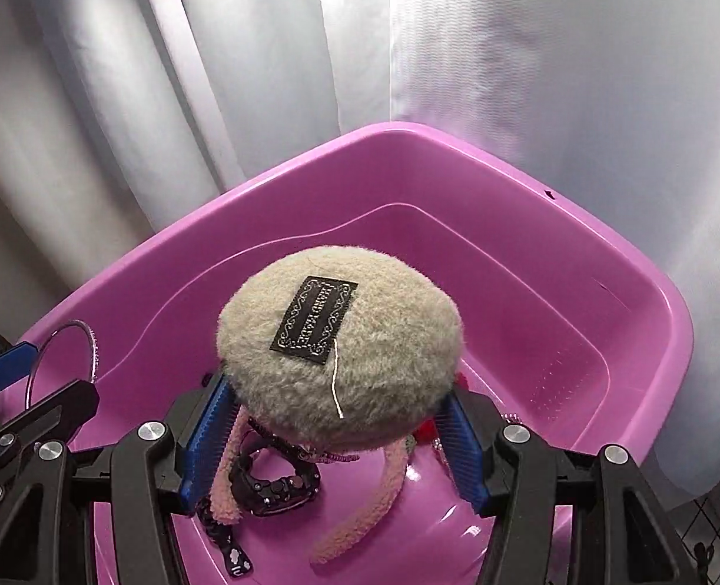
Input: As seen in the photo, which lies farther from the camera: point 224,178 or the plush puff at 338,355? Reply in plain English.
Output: My answer is point 224,178.
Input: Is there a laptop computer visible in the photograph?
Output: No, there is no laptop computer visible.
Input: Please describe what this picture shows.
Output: A robotic gripper holds a fuzzy, pale object with a dark label above a container that holds several small items, with light curtains behind it.
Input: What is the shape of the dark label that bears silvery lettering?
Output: Rectangular
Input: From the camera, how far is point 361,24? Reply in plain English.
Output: Roughly 0.262 m from the viewpoint.
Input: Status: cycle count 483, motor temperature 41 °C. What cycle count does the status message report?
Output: 483 cycles
